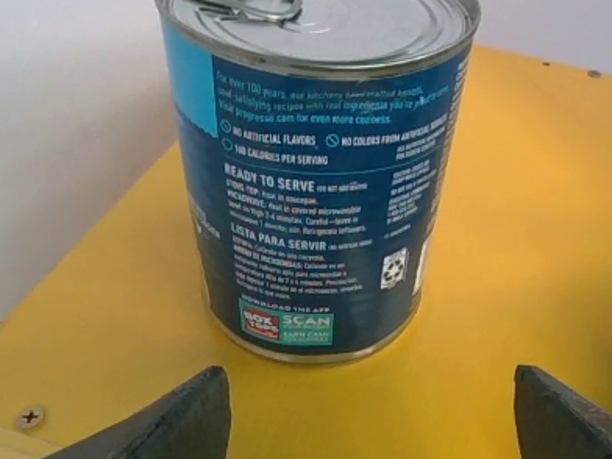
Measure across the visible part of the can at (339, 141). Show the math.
True size ≈ 8.0 cm
Opposite edges: (185, 168), (455, 121)
Apparent size = √((455 - 185)² + (168 - 121)²) = 274 px
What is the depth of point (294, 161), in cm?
15.9
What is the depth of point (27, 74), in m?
0.405
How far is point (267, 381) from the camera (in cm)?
21.0
